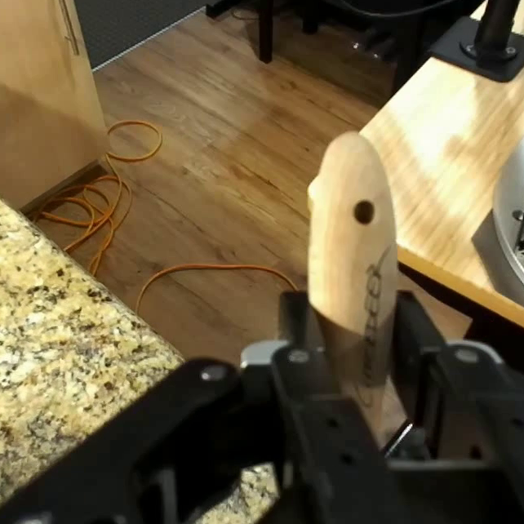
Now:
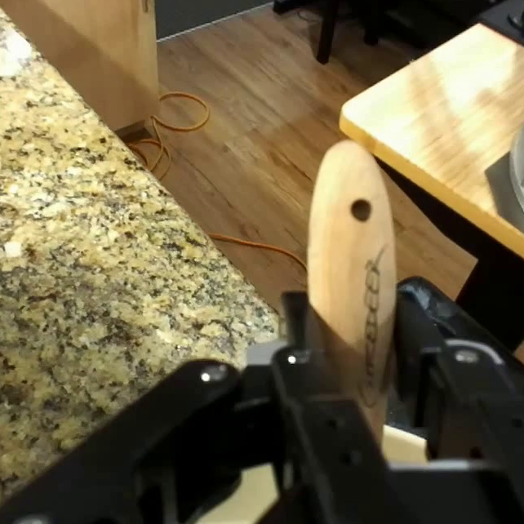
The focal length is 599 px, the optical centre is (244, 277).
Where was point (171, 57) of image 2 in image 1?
[112, 83]
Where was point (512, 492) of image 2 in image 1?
on the gripper
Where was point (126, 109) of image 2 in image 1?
[76, 153]
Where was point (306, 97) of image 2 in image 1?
[256, 101]
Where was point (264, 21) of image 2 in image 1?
[199, 29]
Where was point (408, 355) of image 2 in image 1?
on the gripper
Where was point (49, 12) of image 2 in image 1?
out of view
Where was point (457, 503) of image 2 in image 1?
on the gripper
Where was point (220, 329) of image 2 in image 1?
hidden
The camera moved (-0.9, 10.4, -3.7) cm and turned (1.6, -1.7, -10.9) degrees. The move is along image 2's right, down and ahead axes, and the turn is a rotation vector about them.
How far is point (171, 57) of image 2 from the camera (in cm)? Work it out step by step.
In image 1: (112, 83)
Lens distortion: small
With the camera's turn undone = (112, 83) rotated by (-1.6, 1.7, 10.9) degrees = (168, 83)
Parallax in y = 83 − 57 = 26 px
Pixels from centre = 83 − 277 = -194 px
Depth = (focal length × move down − pixels from centre × move ahead) ÷ parallax = (599 × 10.4 − (-194) × (-3.7)) ÷ 26 = (6229.6 − 717.8) ÷ 26 = 5511.8 ÷ 26 = 212.0 cm
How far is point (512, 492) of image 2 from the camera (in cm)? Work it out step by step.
In image 1: it moves with the camera, so can't triangulate
Estimated depth ≈ 8.2 cm
